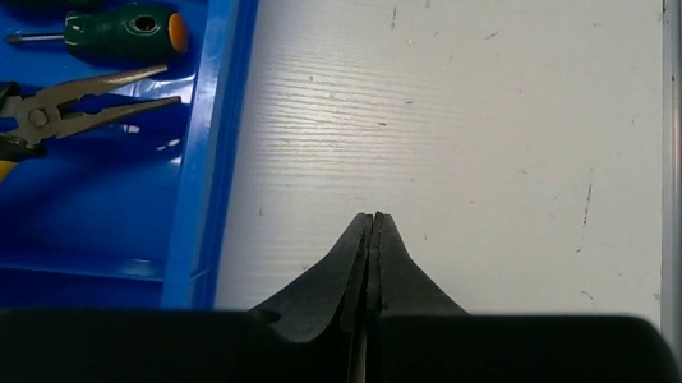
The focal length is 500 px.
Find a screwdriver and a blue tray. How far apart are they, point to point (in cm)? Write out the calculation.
Screwdriver: pixel (141, 30), depth: about 25.7 cm
Blue tray: pixel (111, 221), depth: about 27.7 cm
Gap across the image: about 10.5 cm
Depth gap = 27.7 - 25.7 = 2.0 cm
Distance = sqrt(gap across the image^2 + depth gap^2) = sqrt(10.5^2 + 2.0^2) = 10.7 cm
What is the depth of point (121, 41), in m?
0.258
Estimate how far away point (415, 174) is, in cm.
30.5
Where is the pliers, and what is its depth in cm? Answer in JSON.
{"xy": [44, 115], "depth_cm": 21.7}
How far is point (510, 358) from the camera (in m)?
0.032
